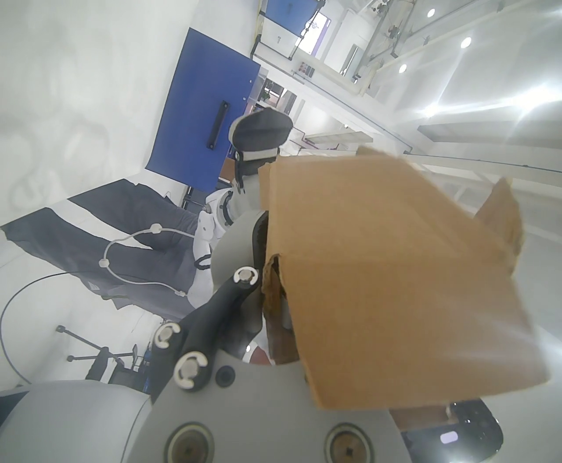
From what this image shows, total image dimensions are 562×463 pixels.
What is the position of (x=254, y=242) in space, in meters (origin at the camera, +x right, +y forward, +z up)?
(-0.009, 0.107, -0.006)

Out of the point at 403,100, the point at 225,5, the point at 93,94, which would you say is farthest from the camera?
the point at 403,100

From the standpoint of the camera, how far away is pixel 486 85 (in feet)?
11.469

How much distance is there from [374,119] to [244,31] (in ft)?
13.512

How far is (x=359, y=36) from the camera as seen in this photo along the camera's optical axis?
216.98 inches

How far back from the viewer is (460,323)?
0.208 ft

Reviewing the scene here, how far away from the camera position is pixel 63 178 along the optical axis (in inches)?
10.71

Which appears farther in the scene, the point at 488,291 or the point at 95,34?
the point at 95,34

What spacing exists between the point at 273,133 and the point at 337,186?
4.63 inches

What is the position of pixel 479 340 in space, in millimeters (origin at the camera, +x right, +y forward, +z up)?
(64, 60, -34)

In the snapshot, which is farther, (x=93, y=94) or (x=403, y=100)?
(x=403, y=100)

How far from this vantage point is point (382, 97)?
6.018 metres

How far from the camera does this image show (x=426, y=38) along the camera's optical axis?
4.173m

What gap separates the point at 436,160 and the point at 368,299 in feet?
21.699

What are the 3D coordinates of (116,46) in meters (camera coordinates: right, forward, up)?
(-0.220, 0.269, 0.259)

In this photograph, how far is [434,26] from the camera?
3.880 metres

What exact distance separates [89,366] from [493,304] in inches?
127.05

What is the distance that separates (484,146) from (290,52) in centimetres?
485.5

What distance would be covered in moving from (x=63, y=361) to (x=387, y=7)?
340.97 inches

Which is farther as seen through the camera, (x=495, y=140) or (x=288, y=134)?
(x=495, y=140)

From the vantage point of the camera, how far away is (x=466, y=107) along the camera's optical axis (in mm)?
4014

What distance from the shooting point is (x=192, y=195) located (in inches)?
159.74

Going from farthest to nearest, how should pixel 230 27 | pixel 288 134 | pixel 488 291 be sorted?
pixel 230 27 > pixel 288 134 > pixel 488 291
